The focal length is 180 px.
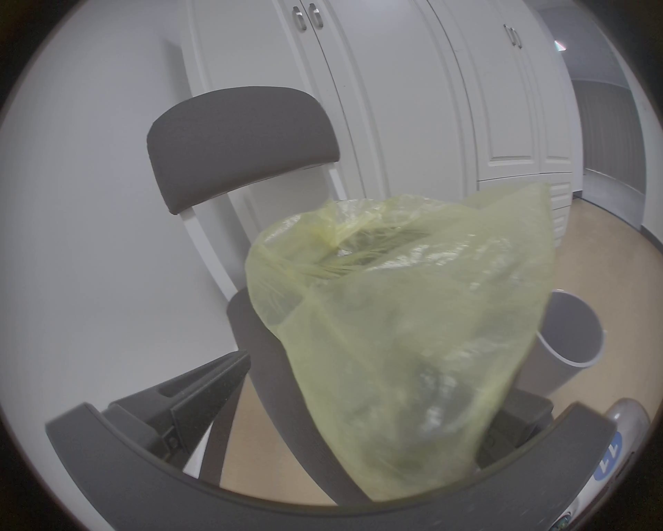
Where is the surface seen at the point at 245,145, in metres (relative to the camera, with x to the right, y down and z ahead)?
(-0.145, -0.204, 0.248)

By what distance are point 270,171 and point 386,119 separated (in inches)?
14.33

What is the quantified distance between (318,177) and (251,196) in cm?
21.3

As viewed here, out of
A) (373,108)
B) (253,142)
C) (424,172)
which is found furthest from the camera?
(424,172)

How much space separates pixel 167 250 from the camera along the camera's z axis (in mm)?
424

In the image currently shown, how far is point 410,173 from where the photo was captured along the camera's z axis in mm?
470

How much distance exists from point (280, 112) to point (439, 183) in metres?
0.485

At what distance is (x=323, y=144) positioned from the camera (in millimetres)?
337

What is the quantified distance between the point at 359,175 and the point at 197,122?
0.414 m

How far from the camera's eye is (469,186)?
0.476 metres

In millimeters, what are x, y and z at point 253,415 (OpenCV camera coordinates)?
(-265, 509, 470)

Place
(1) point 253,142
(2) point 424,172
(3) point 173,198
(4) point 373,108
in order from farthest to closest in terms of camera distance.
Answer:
(2) point 424,172
(4) point 373,108
(1) point 253,142
(3) point 173,198

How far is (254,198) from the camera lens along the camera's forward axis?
1.645ft

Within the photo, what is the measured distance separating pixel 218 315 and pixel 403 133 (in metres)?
0.849

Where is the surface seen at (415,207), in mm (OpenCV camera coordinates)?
(137, -96, 269)

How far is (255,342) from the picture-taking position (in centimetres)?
19.4

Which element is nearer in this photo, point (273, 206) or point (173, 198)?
point (173, 198)

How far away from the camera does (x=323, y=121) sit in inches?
13.32

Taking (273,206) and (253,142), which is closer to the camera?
(253,142)

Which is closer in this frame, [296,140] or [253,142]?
[253,142]

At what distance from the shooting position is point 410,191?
497 millimetres

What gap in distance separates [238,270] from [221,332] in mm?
292

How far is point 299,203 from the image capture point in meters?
0.509
